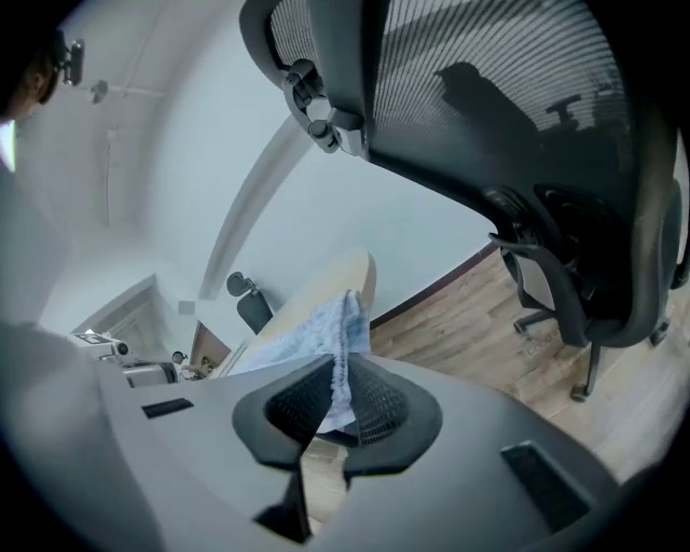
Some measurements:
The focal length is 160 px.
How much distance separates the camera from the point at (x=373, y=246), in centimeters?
106.7

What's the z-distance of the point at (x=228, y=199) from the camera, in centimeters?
95.0

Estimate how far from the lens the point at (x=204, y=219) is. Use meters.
1.055

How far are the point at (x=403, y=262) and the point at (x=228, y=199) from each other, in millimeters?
1300

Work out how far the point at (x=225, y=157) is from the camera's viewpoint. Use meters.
0.815

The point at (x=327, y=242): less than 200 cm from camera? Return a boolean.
True

